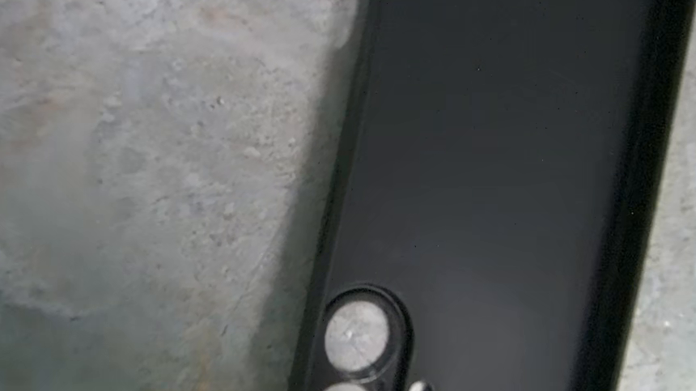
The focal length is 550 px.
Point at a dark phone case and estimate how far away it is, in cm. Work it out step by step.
Pixel: (524, 33)
Opposite edges: (345, 127), (656, 189)
Span in pixels = sqrt((656 - 345)^2 + (189 - 127)^2) = 317 px
Real span: about 7.7 cm
Distance from the camera = focal length * real span / span in pixels = 550 * 7.7 / 317 = 13.4 cm
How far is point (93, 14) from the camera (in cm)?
11.2
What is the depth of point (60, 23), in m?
0.111
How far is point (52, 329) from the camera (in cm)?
11.3
